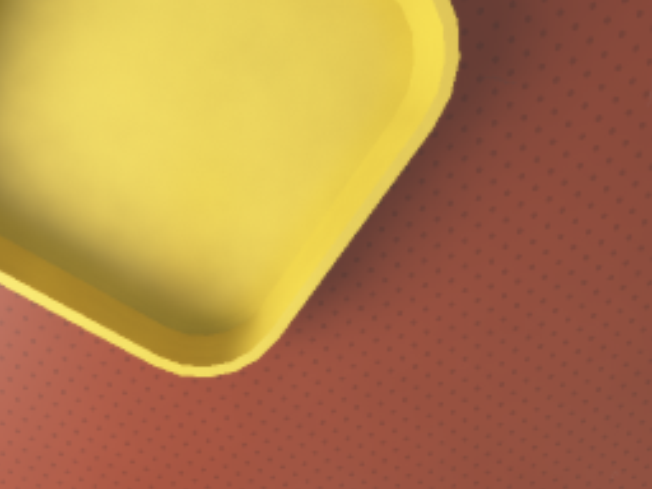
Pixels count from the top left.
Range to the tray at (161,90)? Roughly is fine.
26 centimetres

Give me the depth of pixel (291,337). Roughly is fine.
30 centimetres

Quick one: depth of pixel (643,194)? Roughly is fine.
32 centimetres

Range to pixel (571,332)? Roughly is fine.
33 centimetres

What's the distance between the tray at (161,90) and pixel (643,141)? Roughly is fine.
22 centimetres

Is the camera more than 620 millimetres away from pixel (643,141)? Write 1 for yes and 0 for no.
0

